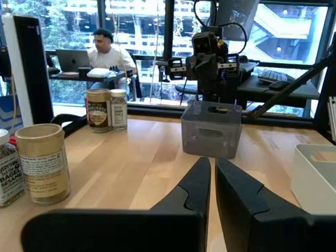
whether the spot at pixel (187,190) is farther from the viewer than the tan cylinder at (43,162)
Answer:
No.
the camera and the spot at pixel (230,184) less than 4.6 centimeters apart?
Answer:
No.
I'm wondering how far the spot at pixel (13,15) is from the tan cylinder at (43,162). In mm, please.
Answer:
1170 millimeters.
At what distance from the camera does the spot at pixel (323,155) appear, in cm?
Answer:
39.0 centimeters.
